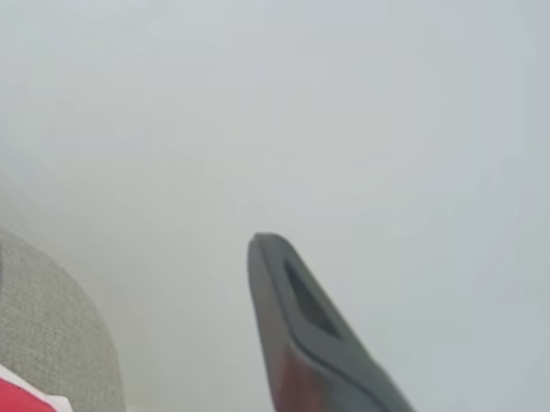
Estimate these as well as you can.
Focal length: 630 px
Between the spot at column 183, row 367 and the spot at column 245, row 78, the one more in the foreground is the spot at column 245, row 78.
From the viewpoint of this photo, the spot at column 457, row 32 is 15.8 inches away.
The depth of the spot at column 366, row 167 exceeds that of the spot at column 114, row 356 by 4.0 inches.
Going straight from the spot at column 457, row 32 to the spot at column 183, row 367 covers 13.9 inches.
Seen from the camera, the spot at column 351, row 177 lies at a depth of 18.1 inches.
